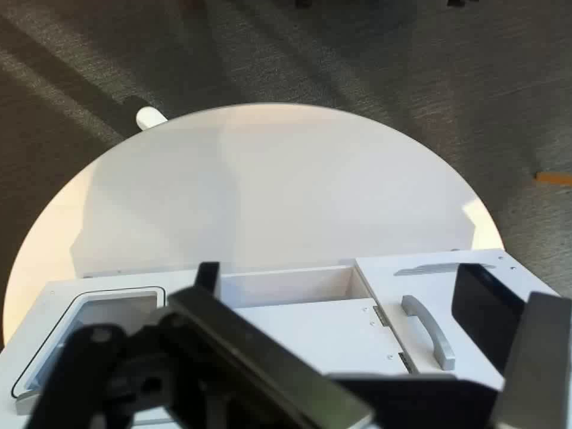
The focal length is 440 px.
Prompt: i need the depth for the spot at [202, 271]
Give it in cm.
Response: The spot at [202, 271] sits about 14.1 cm away.

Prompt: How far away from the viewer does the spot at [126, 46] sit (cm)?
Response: It's 120.5 cm away.

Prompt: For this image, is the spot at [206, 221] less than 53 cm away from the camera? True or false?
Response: false

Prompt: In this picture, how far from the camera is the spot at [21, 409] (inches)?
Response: It's roughly 17.3 in from the lens.

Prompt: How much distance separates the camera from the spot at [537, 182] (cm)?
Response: Somewhere near 153.1 cm.

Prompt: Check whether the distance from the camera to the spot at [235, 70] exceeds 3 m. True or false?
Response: false

